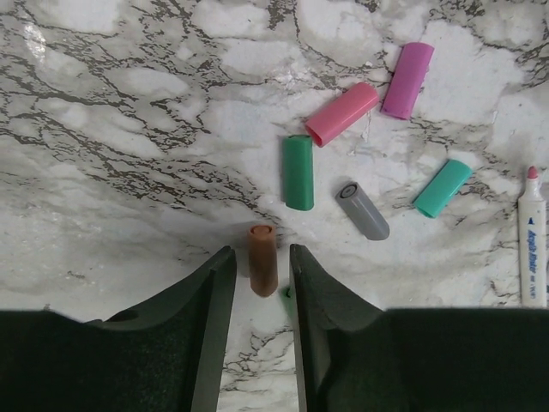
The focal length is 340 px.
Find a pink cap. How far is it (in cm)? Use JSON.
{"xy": [327, 124], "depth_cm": 13.6}
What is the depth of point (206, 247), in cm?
14.8
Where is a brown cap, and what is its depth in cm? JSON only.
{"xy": [262, 235], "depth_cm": 14.5}
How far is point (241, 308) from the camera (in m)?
0.164
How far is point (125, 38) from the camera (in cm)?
11.3
